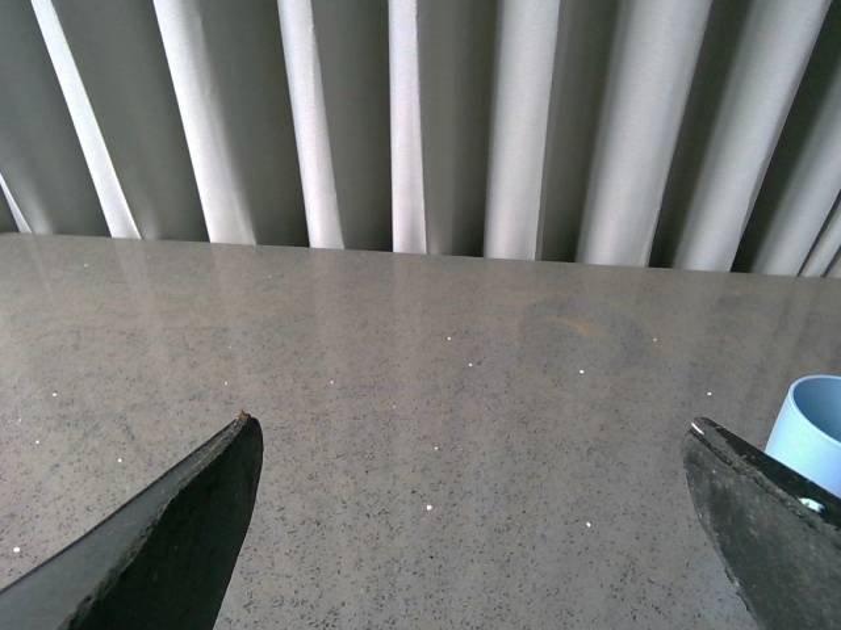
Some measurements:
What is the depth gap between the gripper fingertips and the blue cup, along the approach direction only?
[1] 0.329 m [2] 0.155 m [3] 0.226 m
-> [2]
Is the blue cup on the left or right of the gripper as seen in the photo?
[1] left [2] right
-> [2]
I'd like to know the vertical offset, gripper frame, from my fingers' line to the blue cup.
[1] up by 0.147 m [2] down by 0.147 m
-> [2]
